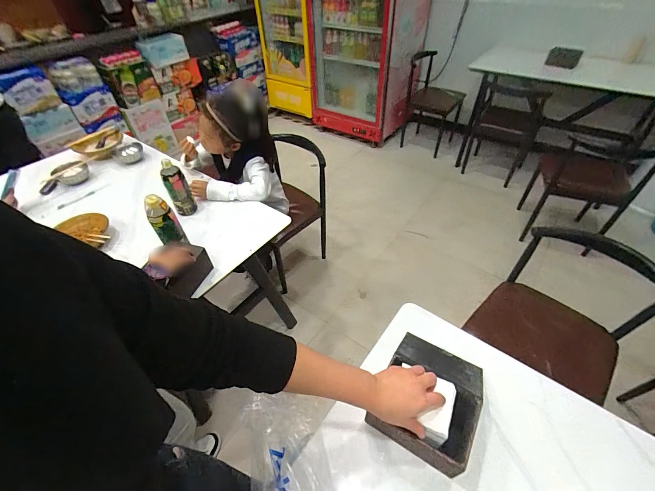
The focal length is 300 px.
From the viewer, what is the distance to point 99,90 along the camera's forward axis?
1.918 metres

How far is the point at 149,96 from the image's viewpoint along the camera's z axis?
218.9cm

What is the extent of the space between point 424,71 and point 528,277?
1.768m

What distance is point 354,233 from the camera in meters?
1.823

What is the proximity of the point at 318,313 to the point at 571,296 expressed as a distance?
1.399m

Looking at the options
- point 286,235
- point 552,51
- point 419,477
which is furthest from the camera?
point 552,51

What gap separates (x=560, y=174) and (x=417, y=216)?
76.9 cm

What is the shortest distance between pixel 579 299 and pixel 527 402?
4.750ft

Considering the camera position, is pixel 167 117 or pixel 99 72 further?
pixel 167 117

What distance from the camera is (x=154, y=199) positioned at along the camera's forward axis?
0.763m

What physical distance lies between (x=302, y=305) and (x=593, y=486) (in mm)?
1180

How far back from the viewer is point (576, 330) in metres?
0.963

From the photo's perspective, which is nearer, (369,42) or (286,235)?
(286,235)

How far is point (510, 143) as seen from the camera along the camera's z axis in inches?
88.05

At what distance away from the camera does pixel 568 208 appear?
1652mm

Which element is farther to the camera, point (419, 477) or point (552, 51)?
point (552, 51)

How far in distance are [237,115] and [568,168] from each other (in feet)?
5.193

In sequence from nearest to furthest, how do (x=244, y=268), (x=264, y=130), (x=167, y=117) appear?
1. (x=244, y=268)
2. (x=264, y=130)
3. (x=167, y=117)

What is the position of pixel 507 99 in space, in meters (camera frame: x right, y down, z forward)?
(1.236, -1.003, 2.072)

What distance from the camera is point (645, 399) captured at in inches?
44.73

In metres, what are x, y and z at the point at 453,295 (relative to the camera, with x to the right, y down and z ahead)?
(0.637, 0.252, 1.525)

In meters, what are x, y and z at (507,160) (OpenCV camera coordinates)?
(1.299, -0.617, 2.172)

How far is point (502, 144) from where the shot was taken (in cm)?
222.0
